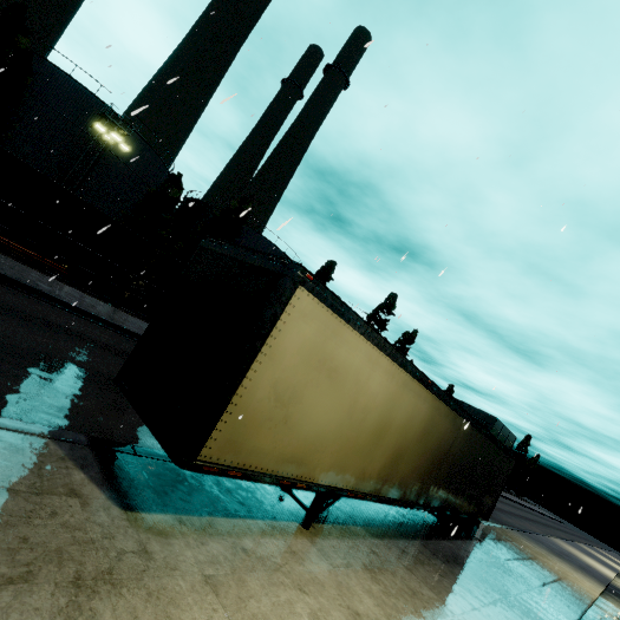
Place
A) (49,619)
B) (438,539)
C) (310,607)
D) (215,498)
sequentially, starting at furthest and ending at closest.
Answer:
(438,539) > (215,498) > (310,607) > (49,619)

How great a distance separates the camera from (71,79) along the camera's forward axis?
32.2 metres

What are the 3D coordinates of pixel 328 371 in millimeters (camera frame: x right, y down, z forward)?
(303, 962, 5774)

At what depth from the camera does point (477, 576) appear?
9883mm

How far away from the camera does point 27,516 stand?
145 inches

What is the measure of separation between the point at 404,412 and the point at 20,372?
7.61 m

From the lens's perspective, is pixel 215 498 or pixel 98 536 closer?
pixel 98 536

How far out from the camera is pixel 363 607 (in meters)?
5.36

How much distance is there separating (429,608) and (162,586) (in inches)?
202

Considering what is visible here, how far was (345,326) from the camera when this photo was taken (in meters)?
5.74

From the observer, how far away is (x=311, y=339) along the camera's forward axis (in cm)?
532

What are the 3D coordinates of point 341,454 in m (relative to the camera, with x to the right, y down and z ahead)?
(0.58, 2.57, 6.64)

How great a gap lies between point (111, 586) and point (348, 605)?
3381 mm

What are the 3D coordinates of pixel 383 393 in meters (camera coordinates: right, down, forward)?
(1.38, 1.59, 7.00)

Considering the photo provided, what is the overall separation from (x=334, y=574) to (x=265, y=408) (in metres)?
3.08

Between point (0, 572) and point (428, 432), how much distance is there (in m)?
7.87

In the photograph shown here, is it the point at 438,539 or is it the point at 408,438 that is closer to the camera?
the point at 408,438

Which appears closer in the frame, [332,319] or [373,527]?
[332,319]

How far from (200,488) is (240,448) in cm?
184

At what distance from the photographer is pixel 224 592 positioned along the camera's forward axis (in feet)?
13.6

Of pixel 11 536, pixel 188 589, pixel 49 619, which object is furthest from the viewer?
pixel 188 589

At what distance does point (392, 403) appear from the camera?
7.33 metres

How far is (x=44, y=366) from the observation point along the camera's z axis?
27.4ft
